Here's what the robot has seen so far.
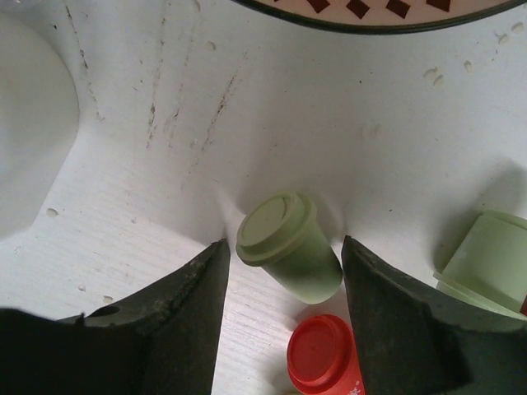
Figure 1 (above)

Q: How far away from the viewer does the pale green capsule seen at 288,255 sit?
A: 4.6 in, roughly.
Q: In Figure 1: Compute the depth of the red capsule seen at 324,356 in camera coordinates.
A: The red capsule seen at 324,356 sits about 5.4 in away.
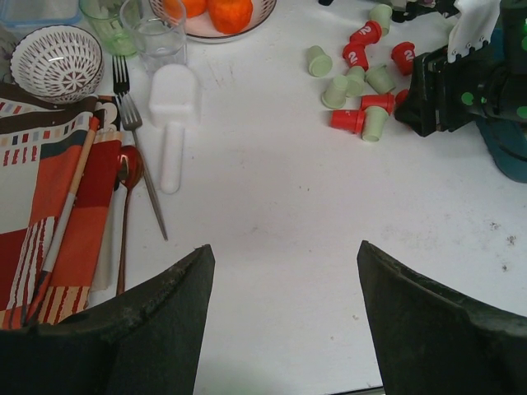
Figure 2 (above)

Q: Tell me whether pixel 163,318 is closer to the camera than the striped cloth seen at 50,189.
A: yes
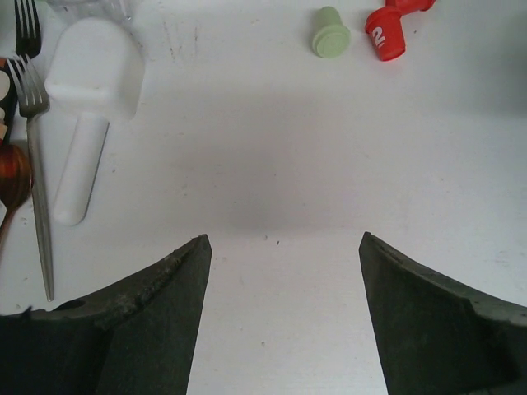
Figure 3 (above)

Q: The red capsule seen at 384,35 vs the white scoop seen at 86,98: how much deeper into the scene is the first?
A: 1.6 in.
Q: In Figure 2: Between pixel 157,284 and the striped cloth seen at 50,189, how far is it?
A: Roughly 14.4 in in a straight line.
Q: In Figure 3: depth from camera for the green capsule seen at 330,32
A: The camera is 11.9 in from the green capsule seen at 330,32.
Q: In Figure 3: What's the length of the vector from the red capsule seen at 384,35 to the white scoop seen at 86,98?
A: Best guess: 11.1 in.
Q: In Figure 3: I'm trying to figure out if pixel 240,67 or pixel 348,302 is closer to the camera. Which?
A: Pixel 348,302 is closest.
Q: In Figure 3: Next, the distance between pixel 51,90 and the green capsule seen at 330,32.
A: I'd say 9.9 in.
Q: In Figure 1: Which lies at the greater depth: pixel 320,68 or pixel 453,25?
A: Pixel 320,68, I'd say.
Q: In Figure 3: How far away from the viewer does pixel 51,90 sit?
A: Maybe 10.6 in.
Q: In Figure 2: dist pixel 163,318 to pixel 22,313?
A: They're about 13.0 in apart.
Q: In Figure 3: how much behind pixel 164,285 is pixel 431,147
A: Something like 8.5 in.
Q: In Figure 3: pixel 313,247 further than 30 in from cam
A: no
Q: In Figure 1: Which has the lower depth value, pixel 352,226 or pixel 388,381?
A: Should be pixel 388,381.
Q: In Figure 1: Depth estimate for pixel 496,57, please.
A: 4.9 in, roughly.
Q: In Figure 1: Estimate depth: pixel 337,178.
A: Looks like 5.4 in.
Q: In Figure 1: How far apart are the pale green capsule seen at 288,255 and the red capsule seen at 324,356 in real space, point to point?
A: About 2.2 in.
